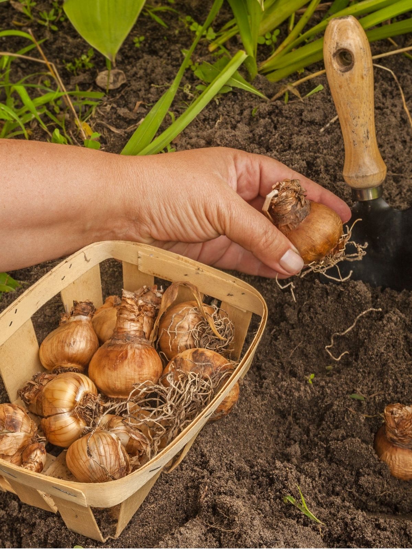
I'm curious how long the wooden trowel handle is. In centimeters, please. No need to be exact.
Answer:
13 cm
